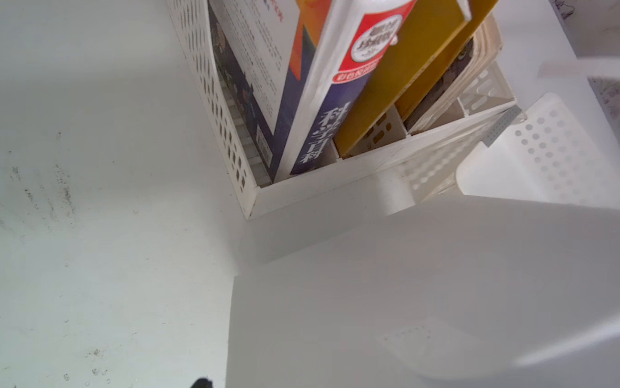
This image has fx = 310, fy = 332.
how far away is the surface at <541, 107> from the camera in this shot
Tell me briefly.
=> Estimated at 40.1 cm.
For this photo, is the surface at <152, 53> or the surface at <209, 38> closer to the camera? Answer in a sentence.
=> The nearer one is the surface at <209, 38>.
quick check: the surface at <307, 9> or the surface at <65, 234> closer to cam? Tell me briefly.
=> Should be the surface at <307, 9>.
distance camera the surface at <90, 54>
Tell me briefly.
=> About 33.1 cm.
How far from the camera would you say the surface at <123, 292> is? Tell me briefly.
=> 27.5 cm, roughly.
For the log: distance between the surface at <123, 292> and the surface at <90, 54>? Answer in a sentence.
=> My estimate is 24.1 cm.
